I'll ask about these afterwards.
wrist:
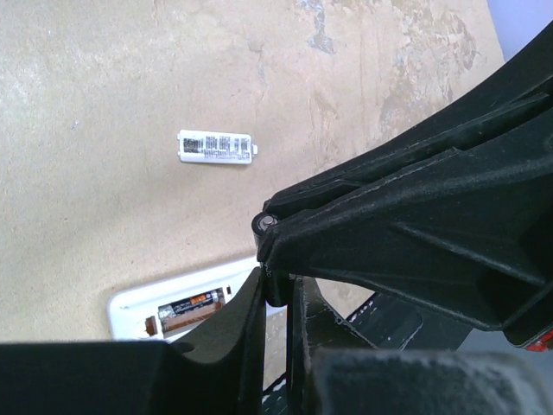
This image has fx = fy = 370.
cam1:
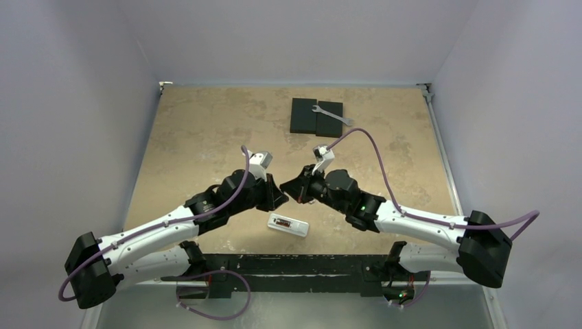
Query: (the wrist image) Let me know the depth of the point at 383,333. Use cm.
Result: 36.6 cm
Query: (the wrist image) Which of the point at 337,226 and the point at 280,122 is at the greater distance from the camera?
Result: the point at 280,122
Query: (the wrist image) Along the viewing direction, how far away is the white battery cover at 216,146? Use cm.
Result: 29.1 cm
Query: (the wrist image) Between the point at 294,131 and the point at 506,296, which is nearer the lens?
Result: the point at 506,296
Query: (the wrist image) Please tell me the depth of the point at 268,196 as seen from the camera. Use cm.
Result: 31.6 cm
